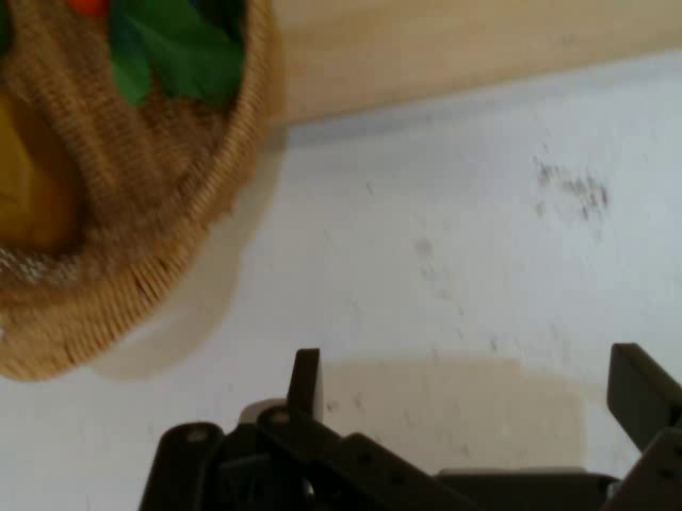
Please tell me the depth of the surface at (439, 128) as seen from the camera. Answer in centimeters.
The camera is separated from the surface at (439, 128) by 34.5 centimeters.

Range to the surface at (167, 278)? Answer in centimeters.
In this image, the depth of the surface at (167, 278) is roughly 30.1 centimeters.

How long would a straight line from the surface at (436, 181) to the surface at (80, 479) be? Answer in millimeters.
Going straight from the surface at (436, 181) to the surface at (80, 479) covers 274 millimeters.

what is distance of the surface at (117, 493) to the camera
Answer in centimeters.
The distance between the lens and the surface at (117, 493) is 38.3 centimeters.

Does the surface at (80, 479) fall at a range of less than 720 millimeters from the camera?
yes

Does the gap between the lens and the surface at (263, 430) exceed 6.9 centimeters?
yes

